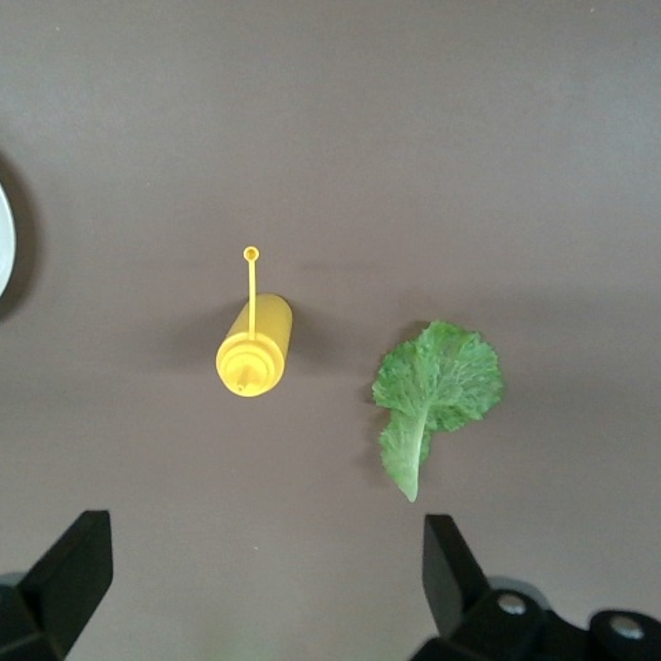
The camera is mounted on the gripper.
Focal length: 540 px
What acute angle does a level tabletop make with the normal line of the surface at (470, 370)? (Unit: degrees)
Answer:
73 degrees.
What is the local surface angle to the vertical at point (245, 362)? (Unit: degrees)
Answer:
66 degrees.
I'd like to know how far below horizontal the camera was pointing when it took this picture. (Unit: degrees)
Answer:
74 degrees.
